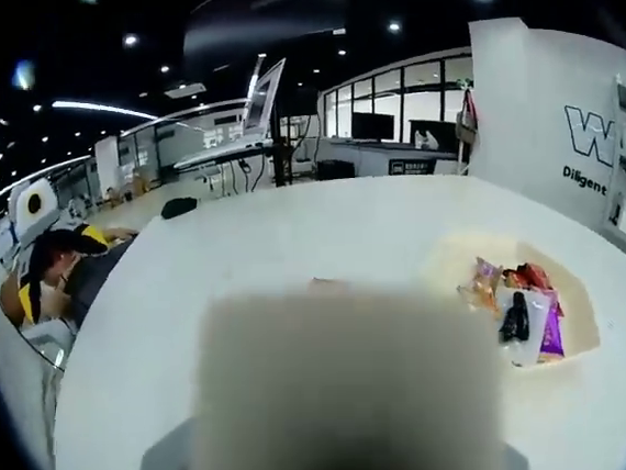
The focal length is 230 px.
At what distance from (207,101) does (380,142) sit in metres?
4.833

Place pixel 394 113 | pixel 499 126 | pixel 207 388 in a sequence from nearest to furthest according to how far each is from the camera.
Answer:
1. pixel 207 388
2. pixel 499 126
3. pixel 394 113

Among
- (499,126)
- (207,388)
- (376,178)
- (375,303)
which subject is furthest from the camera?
(499,126)

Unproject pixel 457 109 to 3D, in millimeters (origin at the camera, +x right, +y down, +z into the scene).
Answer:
(2001, -1891, 2497)

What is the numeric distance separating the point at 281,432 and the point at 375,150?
221.6cm

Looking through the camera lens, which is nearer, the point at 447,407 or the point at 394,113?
the point at 447,407

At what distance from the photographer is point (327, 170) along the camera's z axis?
2.462 meters

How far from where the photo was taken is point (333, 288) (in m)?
0.218

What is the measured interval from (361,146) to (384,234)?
83.47 inches

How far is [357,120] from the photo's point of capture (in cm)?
243.0

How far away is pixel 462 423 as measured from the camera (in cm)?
8.1

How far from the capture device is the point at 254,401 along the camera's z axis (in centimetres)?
11.6

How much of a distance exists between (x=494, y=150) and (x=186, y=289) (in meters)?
2.592

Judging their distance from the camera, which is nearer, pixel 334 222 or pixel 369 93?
pixel 334 222

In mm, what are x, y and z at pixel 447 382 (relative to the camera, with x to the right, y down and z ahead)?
(89, 97, 111)

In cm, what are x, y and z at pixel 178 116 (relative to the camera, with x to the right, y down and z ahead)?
(-351.0, -311.8, 468.2)

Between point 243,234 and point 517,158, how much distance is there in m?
2.441

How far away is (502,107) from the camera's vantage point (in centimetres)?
142.5

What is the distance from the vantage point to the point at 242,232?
359 millimetres

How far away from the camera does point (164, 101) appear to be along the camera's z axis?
4.230 meters

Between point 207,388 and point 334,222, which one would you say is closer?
point 207,388

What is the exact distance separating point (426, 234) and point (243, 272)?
260mm

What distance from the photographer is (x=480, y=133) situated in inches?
69.52
